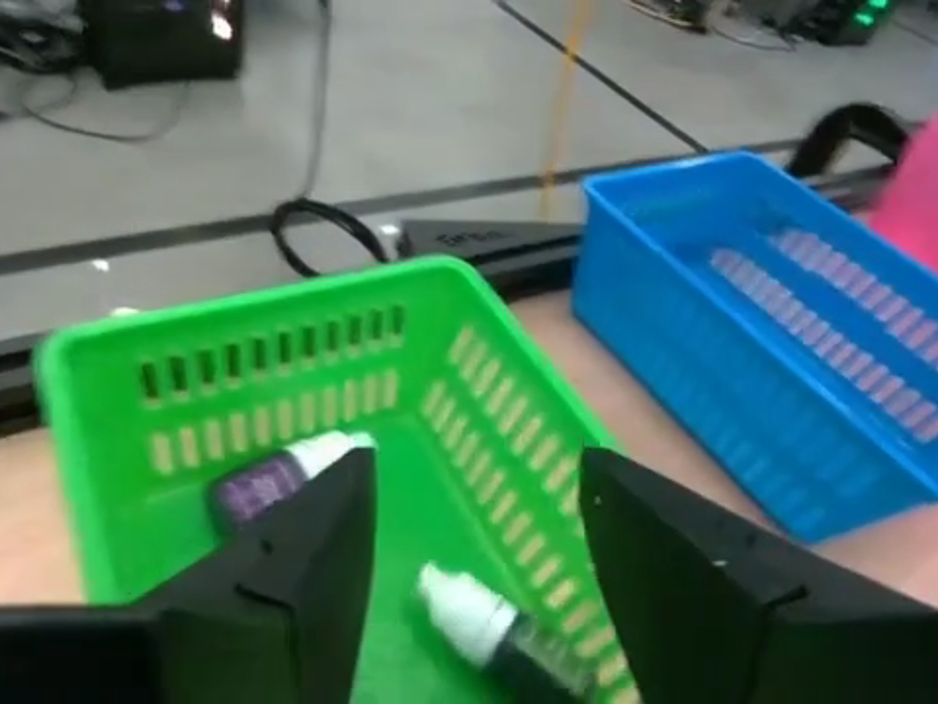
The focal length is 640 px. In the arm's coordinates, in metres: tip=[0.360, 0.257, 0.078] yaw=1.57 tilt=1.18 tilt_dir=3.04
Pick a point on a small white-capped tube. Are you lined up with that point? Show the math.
Small white-capped tube: pixel (475, 611)
Spot straight below the gripper: (389, 647)
Error right in the image ≈ 0.018 m
Error up in the image ≈ 0.004 m
Image right, in the arm's axes = (cos(yaw), sin(yaw)) = (cos(1.57), sin(1.57)) = (0.001, 1.000)
Image up, in the arm's axes = (-sin(yaw), cos(yaw)) = (-1.000, 0.001)
Move = error right × image right + error up × image up = 0.018 × (0.001, 1.000) + 0.004 × (-1.000, 0.001) = (-0.004, 0.018) m
Target = tip + move = (0.360, 0.257) + (-0.004, 0.018) = (0.356, 0.275) m
Length of the move = √((-0.004)² + 0.018²) = 0.018 m
Lined up (within 0.02 m)? 0.018 < 0.02, so yes
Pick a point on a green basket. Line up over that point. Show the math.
Green basket: pixel (298, 409)
Spot straight below the gripper: (389, 647)
Error right in the image ≈ -0.033 m
Error up in the image ≈ 0.057 m
Image right, in the arm's axes = (cos(yaw), sin(yaw)) = (cos(1.57), sin(1.57)) = (0.001, 1.000)
Image up, in the arm's axes = (-sin(yaw), cos(yaw)) = (-1.000, 0.001)
Move = error right × image right + error up × image up = -0.033 × (0.001, 1.000) + 0.057 × (-1.000, 0.001) = (-0.057, -0.033) m
Target = tip + move = (0.360, 0.257) + (-0.057, -0.033) = (0.303, 0.224) m
Length of the move = √((-0.057)² + (-0.033)²) = 0.066 m
Lined up before the move (within 0.02 m)? 0.066 ≥ 0.02, so no
